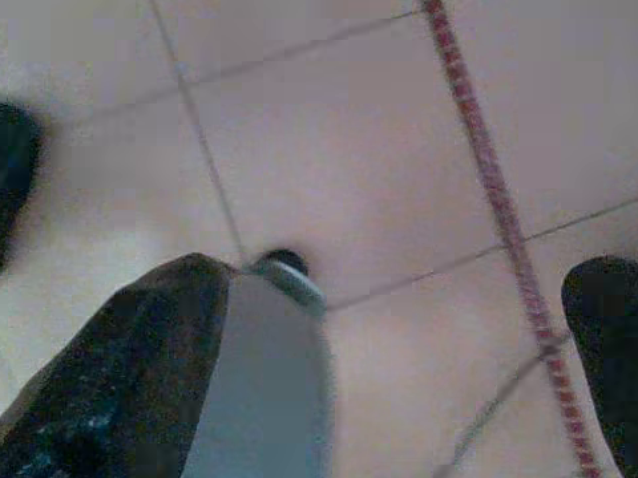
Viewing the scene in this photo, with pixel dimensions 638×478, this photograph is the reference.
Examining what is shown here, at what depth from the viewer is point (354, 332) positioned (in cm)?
63.5

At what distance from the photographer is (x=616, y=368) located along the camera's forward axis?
0.08 meters

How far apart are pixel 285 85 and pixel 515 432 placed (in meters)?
0.50

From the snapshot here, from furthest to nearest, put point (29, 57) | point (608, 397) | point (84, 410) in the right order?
point (29, 57) > point (608, 397) > point (84, 410)

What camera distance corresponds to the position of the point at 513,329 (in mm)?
637

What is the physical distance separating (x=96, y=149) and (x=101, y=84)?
71mm

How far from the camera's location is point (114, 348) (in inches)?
2.59

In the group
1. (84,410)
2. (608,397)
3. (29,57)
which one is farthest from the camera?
(29,57)

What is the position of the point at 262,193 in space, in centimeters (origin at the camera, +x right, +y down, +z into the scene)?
(-6.4, -5.2, 62.0)

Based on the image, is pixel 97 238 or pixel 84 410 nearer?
pixel 84 410

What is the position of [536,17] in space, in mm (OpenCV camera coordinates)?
(253, -258, 614)

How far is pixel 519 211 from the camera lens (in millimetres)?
630

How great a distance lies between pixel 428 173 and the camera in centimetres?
62.8

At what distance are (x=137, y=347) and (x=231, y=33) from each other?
0.60 m

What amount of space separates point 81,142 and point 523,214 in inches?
20.10

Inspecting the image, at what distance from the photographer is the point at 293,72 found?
61.3 cm

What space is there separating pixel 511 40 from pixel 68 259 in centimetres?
55.8

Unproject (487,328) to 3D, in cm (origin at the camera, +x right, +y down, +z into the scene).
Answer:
(20.4, 10.9, 64.1)

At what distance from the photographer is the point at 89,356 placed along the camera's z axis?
6.6 cm

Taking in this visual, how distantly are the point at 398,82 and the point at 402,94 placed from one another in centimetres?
1.4

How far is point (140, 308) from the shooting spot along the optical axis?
73 millimetres

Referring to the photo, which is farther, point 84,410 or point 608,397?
point 608,397

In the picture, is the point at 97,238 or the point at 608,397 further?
the point at 97,238
